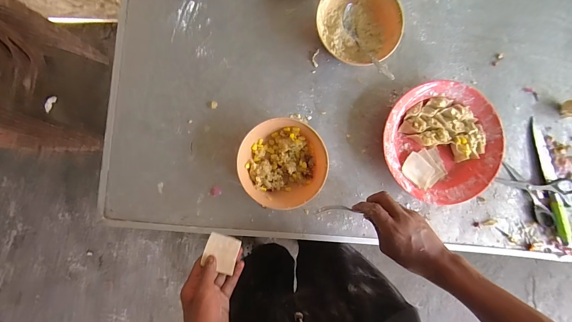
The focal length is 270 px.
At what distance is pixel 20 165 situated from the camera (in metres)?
1.15

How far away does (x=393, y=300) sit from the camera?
0.39 meters

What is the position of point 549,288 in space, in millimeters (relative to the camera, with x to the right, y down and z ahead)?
(1193, 576, 1242)

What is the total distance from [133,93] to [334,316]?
1.560 feet

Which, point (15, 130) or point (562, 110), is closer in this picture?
point (562, 110)

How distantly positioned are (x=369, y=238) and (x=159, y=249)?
3.346 ft

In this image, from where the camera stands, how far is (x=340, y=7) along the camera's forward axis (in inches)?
18.88

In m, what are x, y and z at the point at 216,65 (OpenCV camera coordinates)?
(-0.124, -0.169, 0.483)

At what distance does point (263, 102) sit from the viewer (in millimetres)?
483

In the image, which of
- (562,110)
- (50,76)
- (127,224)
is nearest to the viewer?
(127,224)

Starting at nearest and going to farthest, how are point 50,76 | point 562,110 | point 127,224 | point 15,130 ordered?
point 127,224
point 562,110
point 15,130
point 50,76

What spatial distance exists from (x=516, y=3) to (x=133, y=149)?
73.9 centimetres

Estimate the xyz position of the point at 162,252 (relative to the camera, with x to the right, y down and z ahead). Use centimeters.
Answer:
(-53.9, 40.0, 118.4)

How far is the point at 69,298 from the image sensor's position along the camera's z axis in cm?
114.5

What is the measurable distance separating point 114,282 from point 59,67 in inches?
36.92

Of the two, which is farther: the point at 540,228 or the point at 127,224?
the point at 540,228

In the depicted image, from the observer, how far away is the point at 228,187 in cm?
47.7

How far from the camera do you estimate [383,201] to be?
1.353 feet

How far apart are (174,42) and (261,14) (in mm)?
161

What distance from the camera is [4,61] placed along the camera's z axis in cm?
70.0

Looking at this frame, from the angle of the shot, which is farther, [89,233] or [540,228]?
[89,233]

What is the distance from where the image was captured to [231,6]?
0.48 metres

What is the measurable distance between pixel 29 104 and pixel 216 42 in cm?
69.2
